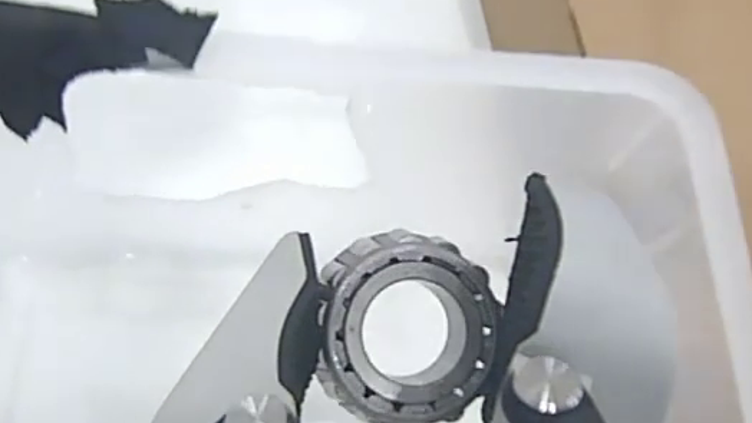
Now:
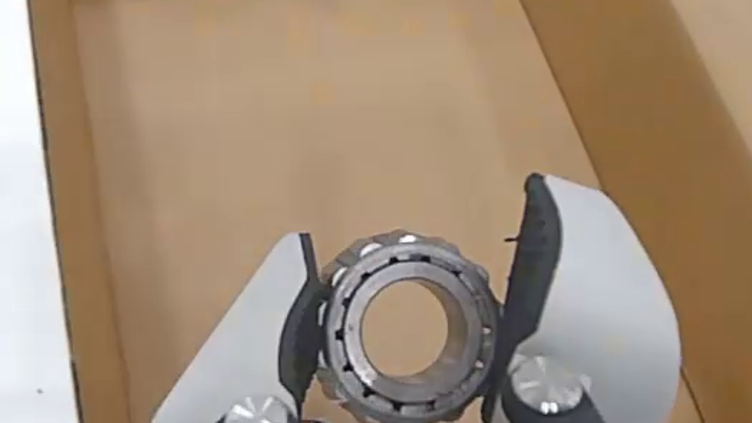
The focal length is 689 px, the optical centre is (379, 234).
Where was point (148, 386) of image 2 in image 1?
hidden
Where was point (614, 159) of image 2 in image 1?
out of view
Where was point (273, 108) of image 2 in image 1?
out of view
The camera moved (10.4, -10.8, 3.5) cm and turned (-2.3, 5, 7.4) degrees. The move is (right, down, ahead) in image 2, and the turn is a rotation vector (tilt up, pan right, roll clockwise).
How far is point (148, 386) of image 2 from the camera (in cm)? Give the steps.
Same point in image 1: hidden, so can't triangulate
Estimated depth ~ 22.3 cm
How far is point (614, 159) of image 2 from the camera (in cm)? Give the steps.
Same point in image 1: out of view, so can't triangulate
Estimated depth ~ 26.9 cm
